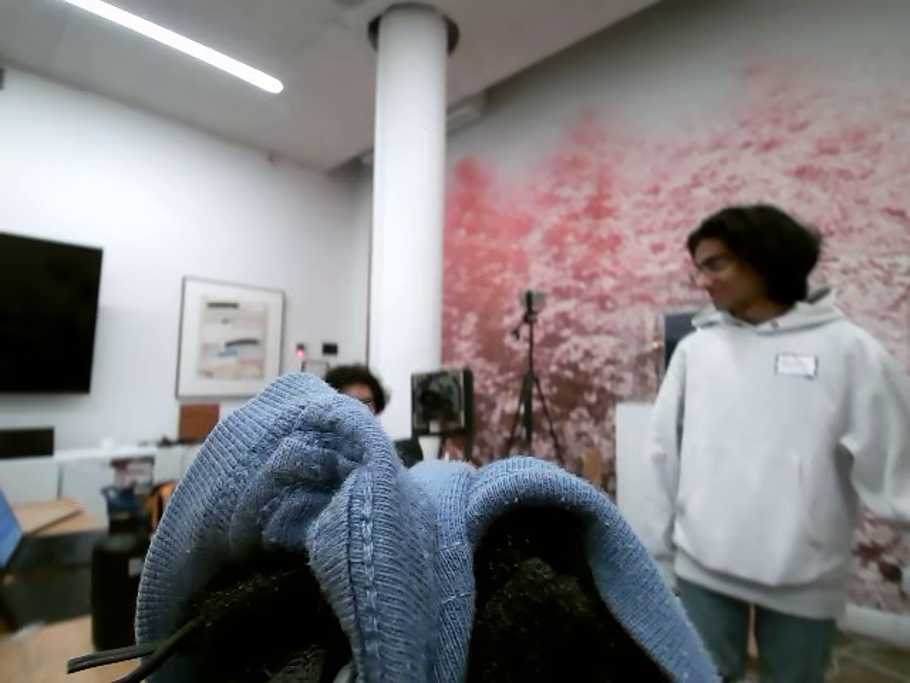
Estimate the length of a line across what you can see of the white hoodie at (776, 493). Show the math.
Real span ≈ 54.9 cm
Edges: (768, 606), (790, 310)
Span in the image = √((790 − 768)² + (606 − 310)²) = 297 px
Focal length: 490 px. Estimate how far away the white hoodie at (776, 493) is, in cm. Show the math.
Distance = focal length × real span ÷ span in the image = 490 × 54.9 ÷ 297 = 90.6 cm
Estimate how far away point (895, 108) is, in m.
2.114
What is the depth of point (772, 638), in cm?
92.0
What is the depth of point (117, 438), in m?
3.127
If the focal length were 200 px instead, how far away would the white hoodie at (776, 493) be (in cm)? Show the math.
Distance = focal length × real span ÷ span in the image = 200 × 54.9 ÷ 297 = 37.0 cm
